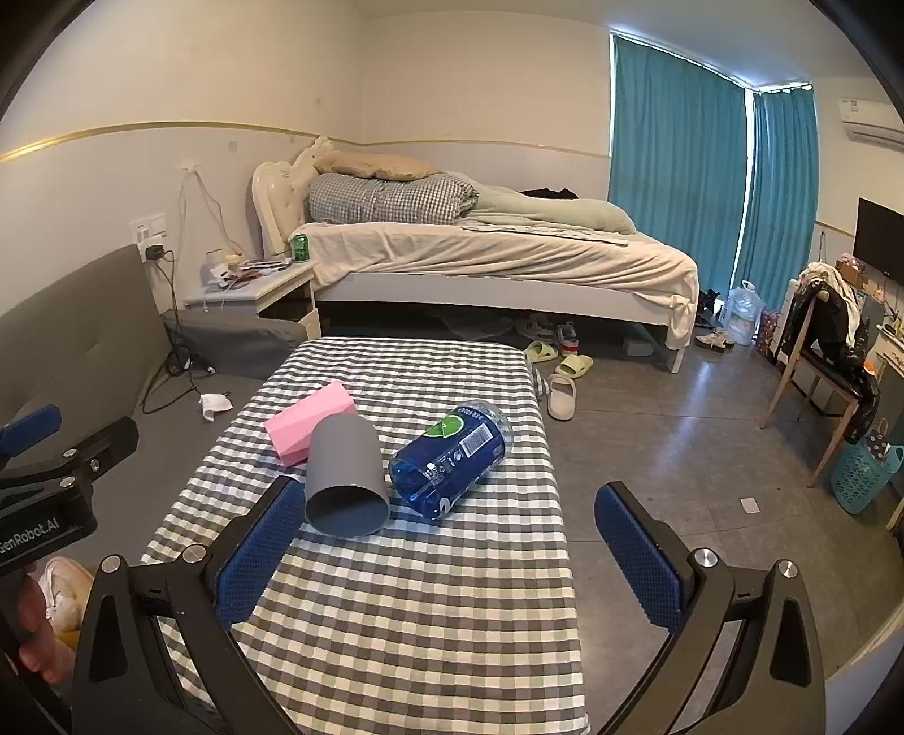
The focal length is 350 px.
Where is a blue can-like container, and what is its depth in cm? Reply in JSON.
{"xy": [431, 473], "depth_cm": 26.5}
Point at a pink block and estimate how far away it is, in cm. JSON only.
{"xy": [290, 429], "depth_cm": 31.9}
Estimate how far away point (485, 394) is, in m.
0.472
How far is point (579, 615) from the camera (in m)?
0.626
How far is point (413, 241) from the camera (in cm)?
143.3
